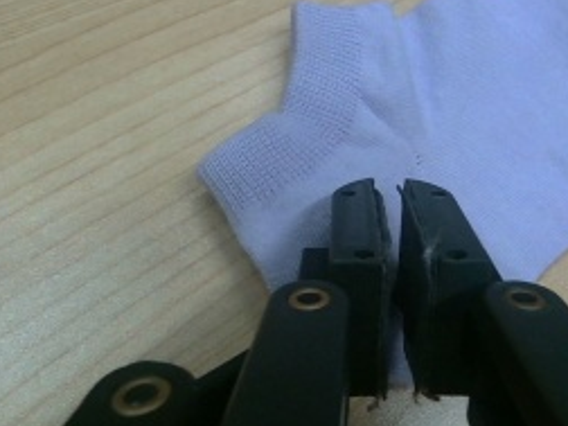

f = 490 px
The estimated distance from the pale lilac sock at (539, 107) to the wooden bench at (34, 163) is 12.9 cm.
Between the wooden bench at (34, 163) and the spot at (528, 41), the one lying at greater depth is the spot at (528, 41).
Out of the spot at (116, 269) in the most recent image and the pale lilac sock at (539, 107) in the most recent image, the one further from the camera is the pale lilac sock at (539, 107) in the most recent image.
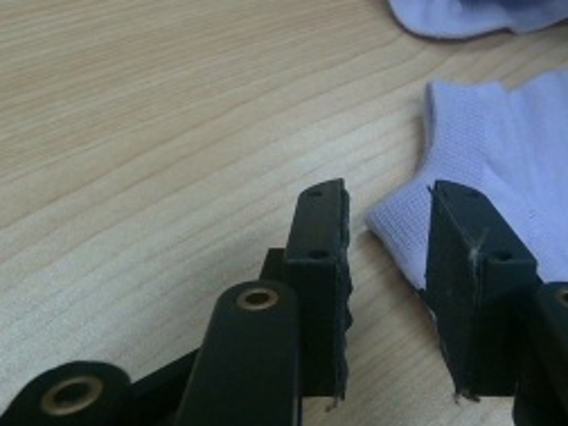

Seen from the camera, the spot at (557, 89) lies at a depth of 16.3 cm.
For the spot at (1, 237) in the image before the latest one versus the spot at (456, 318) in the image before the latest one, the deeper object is the spot at (1, 237) in the image before the latest one.
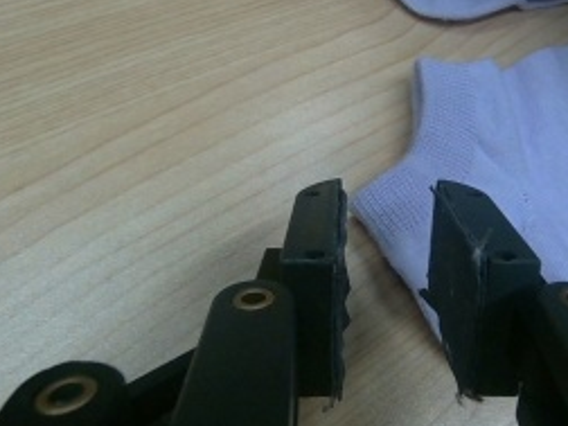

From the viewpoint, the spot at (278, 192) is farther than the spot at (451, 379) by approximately 2.1 cm.
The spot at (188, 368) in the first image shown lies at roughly 9.9 cm from the camera.
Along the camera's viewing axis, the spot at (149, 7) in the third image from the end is 13.8 cm out.
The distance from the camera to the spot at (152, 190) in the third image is 13.2 cm.
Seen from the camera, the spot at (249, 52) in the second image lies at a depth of 16.7 cm.
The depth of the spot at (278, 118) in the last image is 14.6 cm.
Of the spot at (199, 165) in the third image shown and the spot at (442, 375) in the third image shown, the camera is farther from the spot at (199, 165) in the third image shown.
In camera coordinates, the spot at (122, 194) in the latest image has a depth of 13.1 cm.
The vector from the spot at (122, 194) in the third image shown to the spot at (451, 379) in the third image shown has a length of 9.4 cm.
